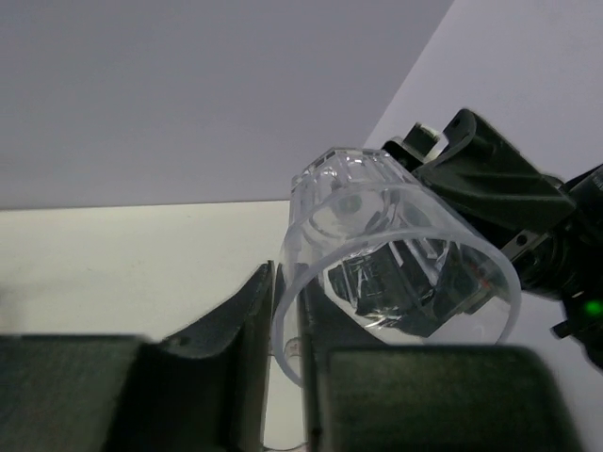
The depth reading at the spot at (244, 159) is 80.5 centimetres.
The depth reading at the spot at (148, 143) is 66.0 centimetres.
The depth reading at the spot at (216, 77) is 63.0 centimetres.
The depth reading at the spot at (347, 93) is 80.5 centimetres.
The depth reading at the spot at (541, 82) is 64.4 centimetres.
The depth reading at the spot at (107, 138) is 61.7 centimetres.
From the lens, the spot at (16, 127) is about 53.7 centimetres away.
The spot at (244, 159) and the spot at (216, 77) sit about 20.7 centimetres from each other.
